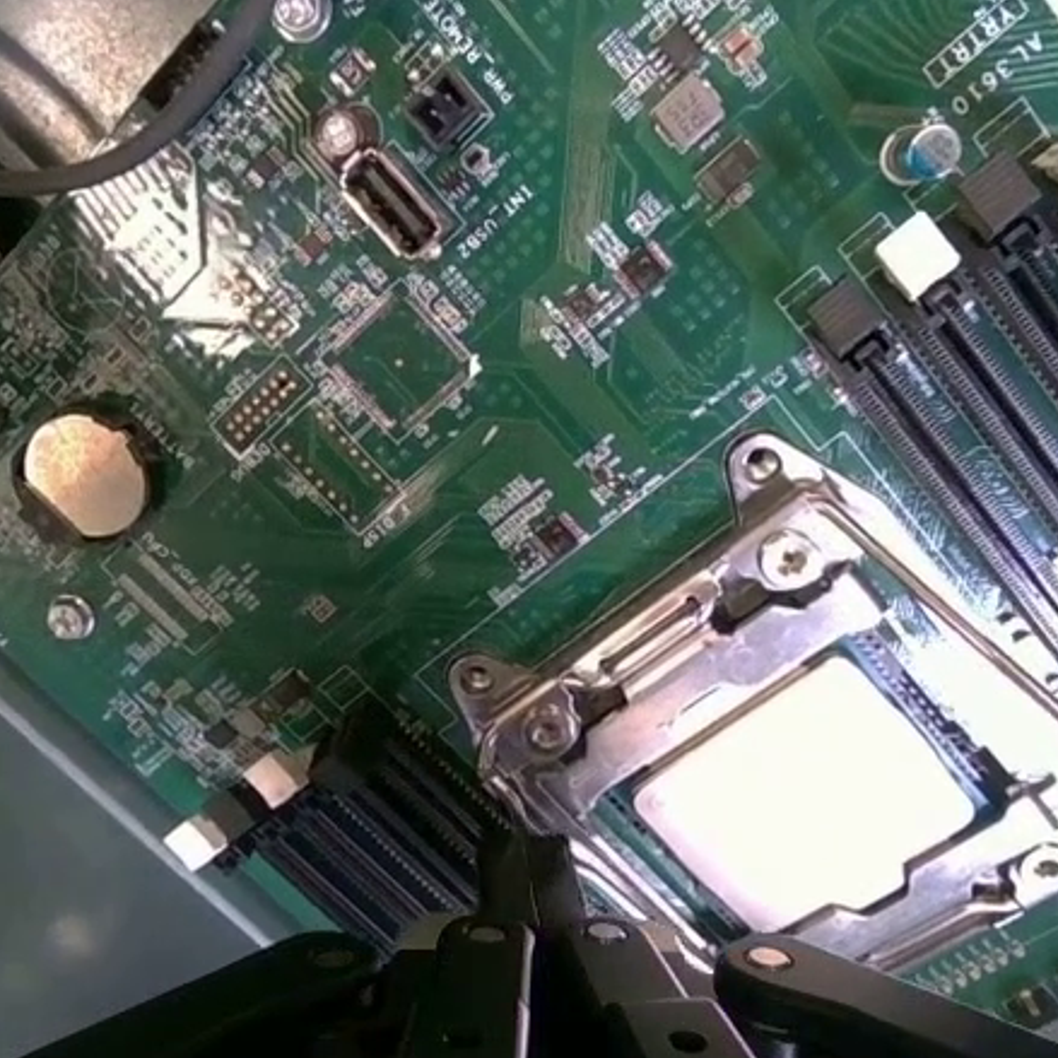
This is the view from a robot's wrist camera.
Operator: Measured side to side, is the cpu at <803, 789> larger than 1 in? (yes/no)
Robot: Yes.
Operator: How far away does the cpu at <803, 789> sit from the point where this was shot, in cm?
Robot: 15.1 cm.
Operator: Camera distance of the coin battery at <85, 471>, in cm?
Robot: 14.8 cm.
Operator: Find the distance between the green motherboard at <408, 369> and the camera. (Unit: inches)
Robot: 5.6 in.
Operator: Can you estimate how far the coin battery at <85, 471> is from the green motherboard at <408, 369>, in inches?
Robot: 2.1 in.
